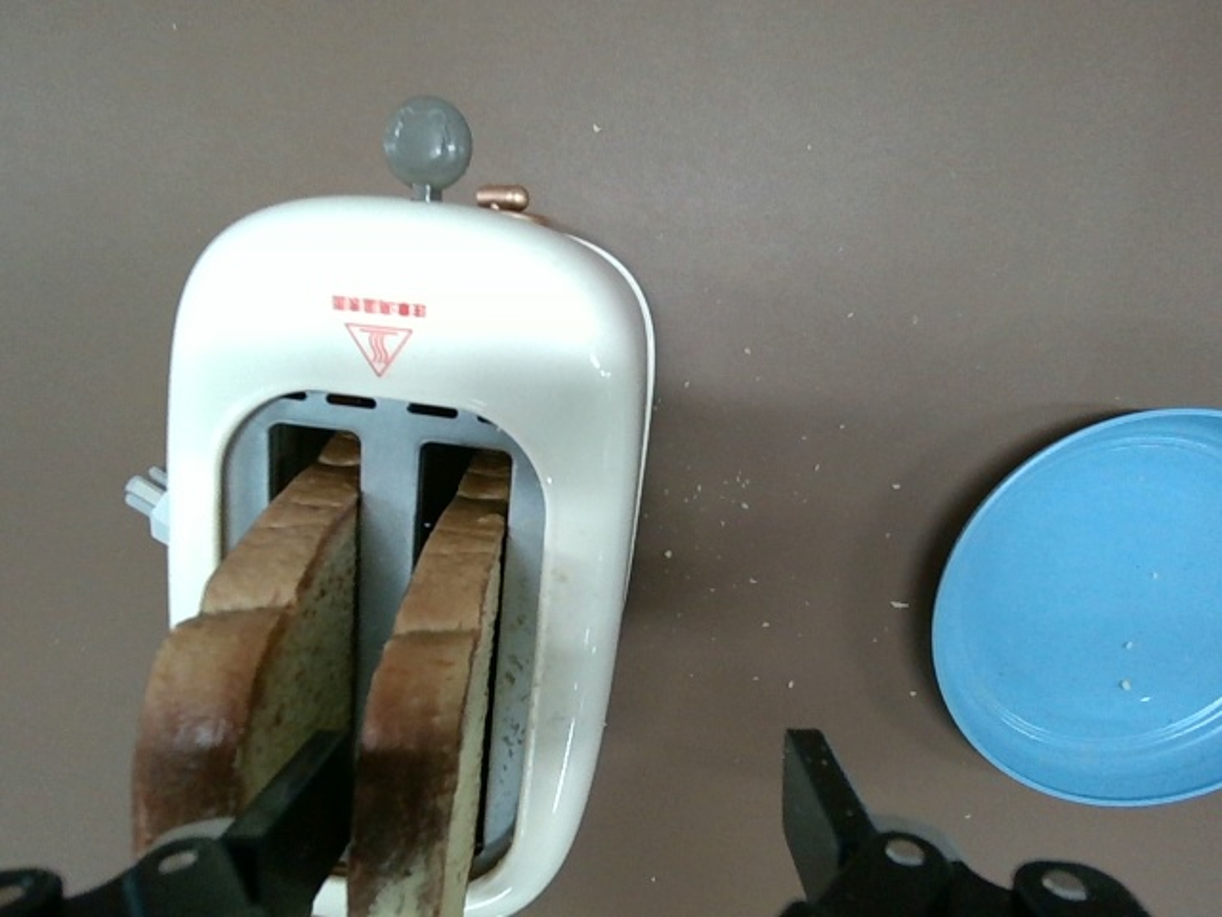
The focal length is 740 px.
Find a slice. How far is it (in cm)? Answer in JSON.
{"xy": [249, 677], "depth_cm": 14.6}
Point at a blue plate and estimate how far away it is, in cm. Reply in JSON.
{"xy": [1079, 593], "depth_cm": 35.7}
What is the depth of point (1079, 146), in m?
0.32
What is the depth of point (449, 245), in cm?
18.4
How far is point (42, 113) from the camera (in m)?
0.33
